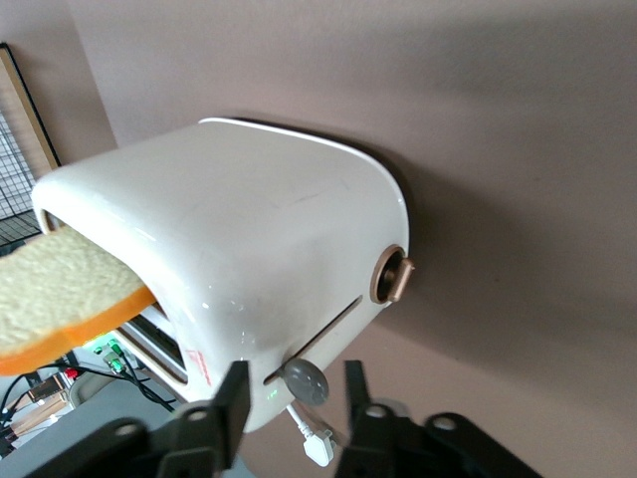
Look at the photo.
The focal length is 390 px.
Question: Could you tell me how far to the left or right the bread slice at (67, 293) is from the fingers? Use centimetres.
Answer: Left 13.5 centimetres

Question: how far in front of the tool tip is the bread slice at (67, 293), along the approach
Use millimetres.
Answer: 62 millimetres

